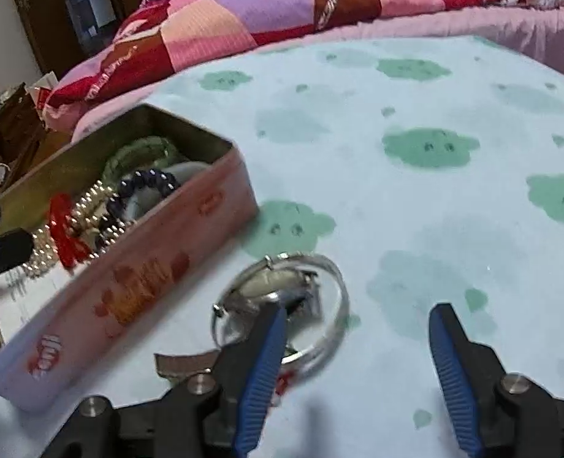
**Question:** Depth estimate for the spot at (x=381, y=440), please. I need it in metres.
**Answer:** 0.129 metres

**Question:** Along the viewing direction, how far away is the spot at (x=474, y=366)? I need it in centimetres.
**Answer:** 7.7 centimetres

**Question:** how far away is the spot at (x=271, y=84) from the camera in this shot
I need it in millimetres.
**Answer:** 349 millimetres

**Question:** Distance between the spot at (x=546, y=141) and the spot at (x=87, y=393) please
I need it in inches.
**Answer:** 13.1 inches

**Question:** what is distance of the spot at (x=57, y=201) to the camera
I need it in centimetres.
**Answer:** 24.7 centimetres

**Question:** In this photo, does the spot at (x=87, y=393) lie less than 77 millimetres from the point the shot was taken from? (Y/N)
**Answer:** N

